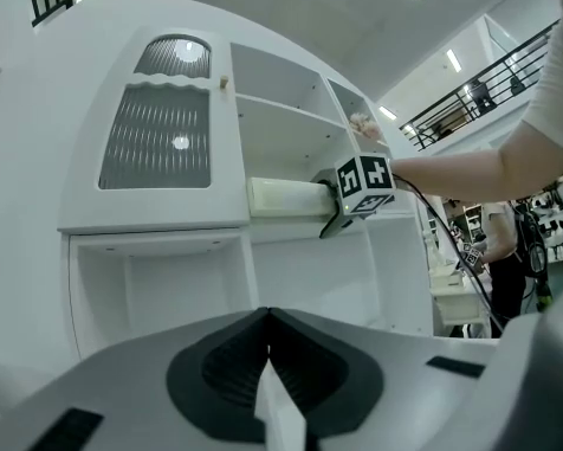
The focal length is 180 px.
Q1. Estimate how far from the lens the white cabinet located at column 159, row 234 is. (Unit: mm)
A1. That's 216 mm.

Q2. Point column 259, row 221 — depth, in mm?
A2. Maybe 301 mm.

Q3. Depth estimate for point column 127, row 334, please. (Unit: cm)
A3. The camera is 28 cm from point column 127, row 334.

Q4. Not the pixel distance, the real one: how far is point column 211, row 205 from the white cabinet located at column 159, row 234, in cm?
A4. About 9 cm, straight-line.

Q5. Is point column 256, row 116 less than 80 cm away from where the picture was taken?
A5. Yes.

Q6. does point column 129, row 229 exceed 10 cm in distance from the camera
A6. Yes.

